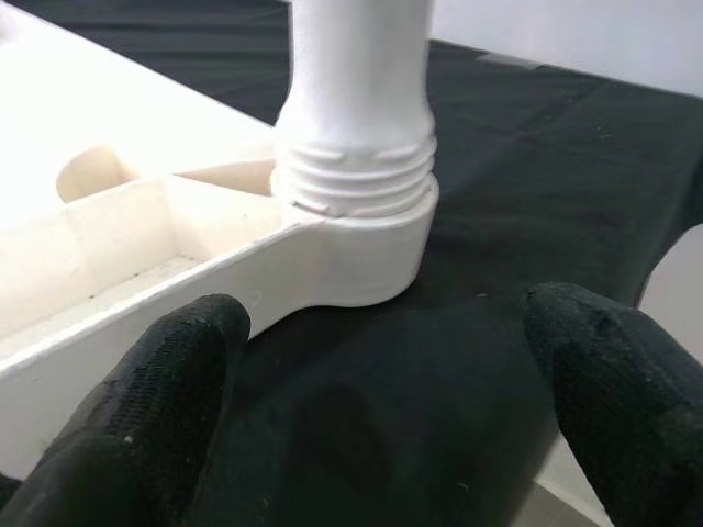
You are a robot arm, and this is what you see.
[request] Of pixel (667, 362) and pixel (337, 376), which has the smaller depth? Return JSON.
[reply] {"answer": "pixel (667, 362)"}
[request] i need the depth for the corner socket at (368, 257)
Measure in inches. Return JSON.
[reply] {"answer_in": 6.8}
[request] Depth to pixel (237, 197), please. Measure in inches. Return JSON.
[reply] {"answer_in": 7.0}
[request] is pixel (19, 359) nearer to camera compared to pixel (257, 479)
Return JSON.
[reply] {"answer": true}
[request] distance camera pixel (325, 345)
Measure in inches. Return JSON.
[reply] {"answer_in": 6.8}
